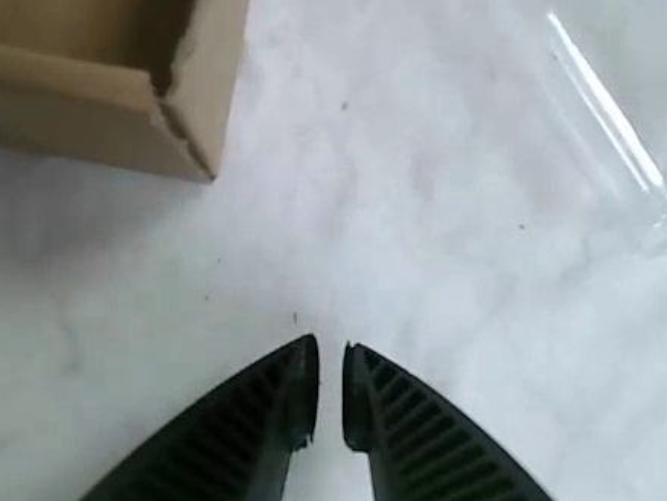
nearer of pixel (369, 379) and pixel (326, 354) ... pixel (369, 379)
the bottles @ (655, 92) camera distance ... 18.9 cm
point-to-point distance the bottles @ (655, 92)–pixel (306, 255) ... 10.7 cm
pixel (596, 12) distance from lens ... 19.0 cm
pixel (82, 363) camera depth ... 17.0 cm
pixel (617, 474) distance from viewpoint ... 17.6 cm
distance between pixel (596, 12) and pixel (617, 474) ... 12.5 cm
pixel (660, 67) distance to camera ... 19.1 cm
